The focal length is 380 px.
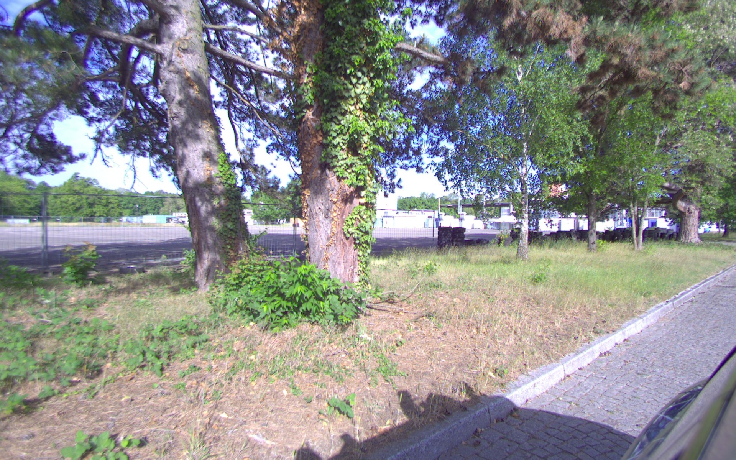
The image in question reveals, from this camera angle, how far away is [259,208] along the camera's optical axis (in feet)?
38.7

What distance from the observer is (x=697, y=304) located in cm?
768

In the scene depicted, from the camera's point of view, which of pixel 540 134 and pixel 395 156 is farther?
pixel 540 134

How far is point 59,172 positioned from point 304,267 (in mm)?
10752

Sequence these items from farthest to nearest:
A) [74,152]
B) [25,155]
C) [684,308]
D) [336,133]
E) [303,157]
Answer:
[74,152]
[25,155]
[684,308]
[303,157]
[336,133]

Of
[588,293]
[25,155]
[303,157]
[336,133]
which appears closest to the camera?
[336,133]

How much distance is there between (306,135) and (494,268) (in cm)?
593

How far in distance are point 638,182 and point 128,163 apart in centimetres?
2058

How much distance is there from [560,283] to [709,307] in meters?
3.08

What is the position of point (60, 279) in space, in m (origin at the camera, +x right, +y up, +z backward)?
(-5.45, -0.94, -6.87)

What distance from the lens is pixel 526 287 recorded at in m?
6.83

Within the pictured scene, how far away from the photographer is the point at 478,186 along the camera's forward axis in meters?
13.4

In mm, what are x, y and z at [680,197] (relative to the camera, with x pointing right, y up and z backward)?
(19237, 1638, -23095)

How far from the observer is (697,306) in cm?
740

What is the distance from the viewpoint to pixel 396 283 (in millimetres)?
6615

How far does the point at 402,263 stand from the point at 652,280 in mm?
5661

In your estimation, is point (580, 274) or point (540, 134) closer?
point (580, 274)

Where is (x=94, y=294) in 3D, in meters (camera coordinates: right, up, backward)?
(-4.25, -1.05, -6.01)

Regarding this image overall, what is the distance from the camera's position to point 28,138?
30.0ft

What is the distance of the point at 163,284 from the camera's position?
7237 millimetres

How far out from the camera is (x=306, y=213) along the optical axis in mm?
4829

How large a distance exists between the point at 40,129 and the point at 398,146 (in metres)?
9.82

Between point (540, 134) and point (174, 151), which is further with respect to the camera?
point (540, 134)
